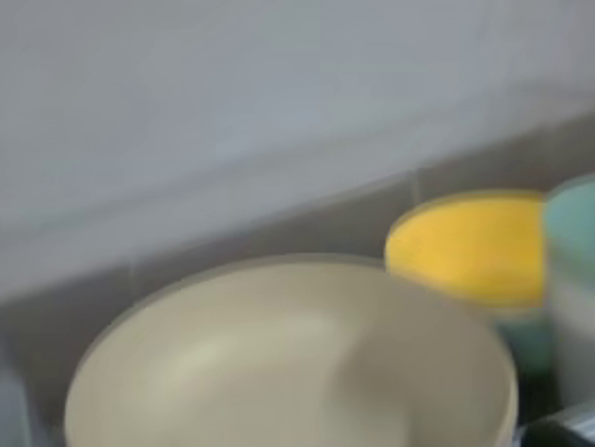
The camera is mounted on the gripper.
Point x=158, y=18 closer than 0.7 m to the lens? (Y/N) Y
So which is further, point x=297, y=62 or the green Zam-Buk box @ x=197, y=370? I'd need a view that shows the green Zam-Buk box, and this one doesn't.
Does point x=88, y=190 sit beyond the 1.1 m mark from the camera? (Y/N) N
At which pixel can you see a cream bowl, and how far away, in metres? x=290, y=397, 0.387 m
